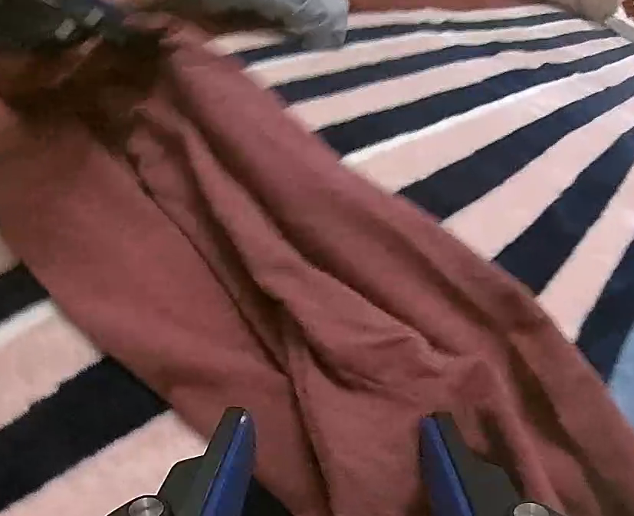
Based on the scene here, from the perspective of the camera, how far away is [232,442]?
0.099m

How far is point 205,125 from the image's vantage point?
0.221m

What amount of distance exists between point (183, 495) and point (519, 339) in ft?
0.411

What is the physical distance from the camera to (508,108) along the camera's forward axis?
0.397 m

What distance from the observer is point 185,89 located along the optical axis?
0.758 feet

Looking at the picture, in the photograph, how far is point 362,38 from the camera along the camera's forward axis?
0.451 meters

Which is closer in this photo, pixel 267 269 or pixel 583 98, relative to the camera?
pixel 267 269

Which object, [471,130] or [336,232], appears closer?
[336,232]

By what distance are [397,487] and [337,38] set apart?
39.5 cm

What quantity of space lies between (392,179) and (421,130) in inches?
3.04

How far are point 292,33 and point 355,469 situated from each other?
1.291 ft

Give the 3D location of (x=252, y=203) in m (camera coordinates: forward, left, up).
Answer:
(0.200, 0.027, 0.024)

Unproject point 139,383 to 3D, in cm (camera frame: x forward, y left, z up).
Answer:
(16.3, 6.7, -4.6)

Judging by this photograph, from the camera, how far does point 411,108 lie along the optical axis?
354mm

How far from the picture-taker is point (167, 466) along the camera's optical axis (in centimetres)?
14.4

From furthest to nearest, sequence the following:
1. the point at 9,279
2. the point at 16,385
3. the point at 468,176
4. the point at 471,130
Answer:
1. the point at 471,130
2. the point at 468,176
3. the point at 9,279
4. the point at 16,385

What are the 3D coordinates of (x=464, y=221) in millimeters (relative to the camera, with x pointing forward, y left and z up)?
(263, -85, 22)

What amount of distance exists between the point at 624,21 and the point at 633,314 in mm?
1598

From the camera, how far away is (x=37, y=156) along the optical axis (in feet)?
0.761

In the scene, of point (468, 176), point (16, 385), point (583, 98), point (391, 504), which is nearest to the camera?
point (391, 504)

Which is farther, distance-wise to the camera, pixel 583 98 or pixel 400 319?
pixel 583 98

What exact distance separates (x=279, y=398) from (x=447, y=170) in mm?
199

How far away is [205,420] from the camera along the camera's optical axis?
15.7cm
